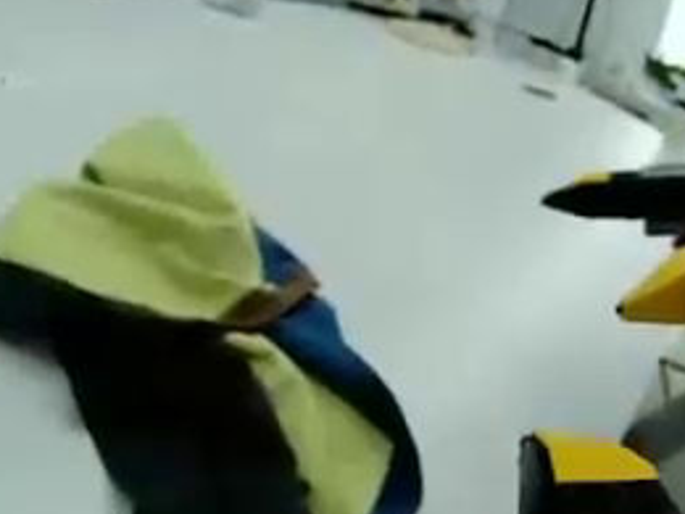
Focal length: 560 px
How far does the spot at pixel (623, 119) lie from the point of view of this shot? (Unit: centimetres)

152.0 cm.

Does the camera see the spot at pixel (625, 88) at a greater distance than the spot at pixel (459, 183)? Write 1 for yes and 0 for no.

1

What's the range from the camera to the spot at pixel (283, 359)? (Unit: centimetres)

24.9 cm.

